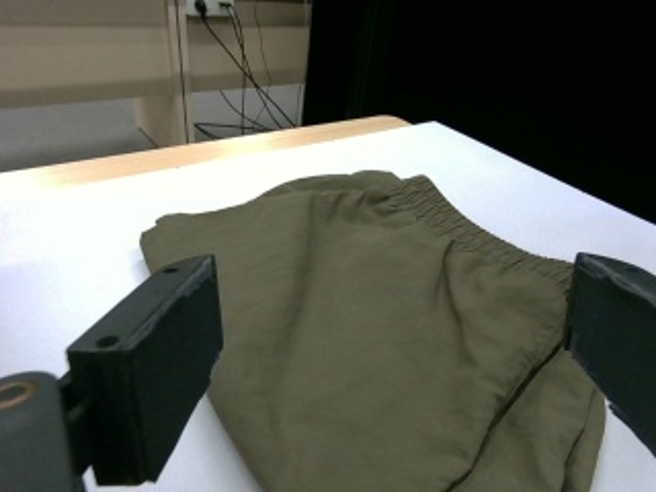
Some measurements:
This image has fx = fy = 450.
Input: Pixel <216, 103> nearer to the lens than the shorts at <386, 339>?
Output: nope
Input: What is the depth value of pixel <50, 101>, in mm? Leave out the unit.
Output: 1483
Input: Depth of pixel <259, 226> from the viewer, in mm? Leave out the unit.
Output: 348
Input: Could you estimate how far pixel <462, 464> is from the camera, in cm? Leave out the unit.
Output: 21.3
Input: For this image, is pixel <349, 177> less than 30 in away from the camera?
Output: yep
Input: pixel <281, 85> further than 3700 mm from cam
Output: nope
